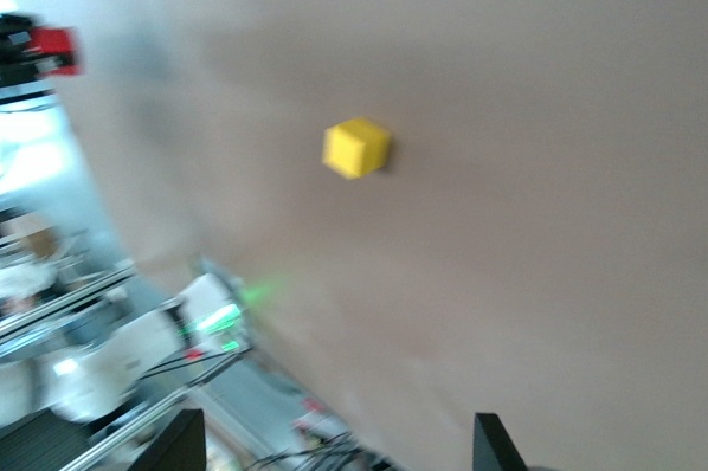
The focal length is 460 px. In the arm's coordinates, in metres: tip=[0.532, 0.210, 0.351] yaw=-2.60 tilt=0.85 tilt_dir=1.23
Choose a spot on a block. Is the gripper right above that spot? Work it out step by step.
Block: pixel (356, 144)
Going straight down, the gripper lands at: (633, 142)
Gap right in the image ≈ -0.261 m
Gap up in the image ≈ -0.050 m
Image right, in the arm's axes = (cos(yaw), sin(yaw)) = (cos(-2.60), sin(-2.60)) = (-0.857, -0.516)
Image up, in the arm's axes = (-sin(yaw), cos(yaw)) = (0.516, -0.857)
Move = gap right · image right + gap up · image up = -0.261 · (-0.857, -0.516) + (-0.050) · (0.516, -0.857) = (0.198, 0.178) m
Goal = tip + move = (0.532, 0.210) + (0.198, 0.178) = (0.730, 0.388) m
Length of the move = √(0.198² + 0.178²) = 0.266 m
Lined up (within 0.02 m)? 0.266 ≥ 0.02, so no
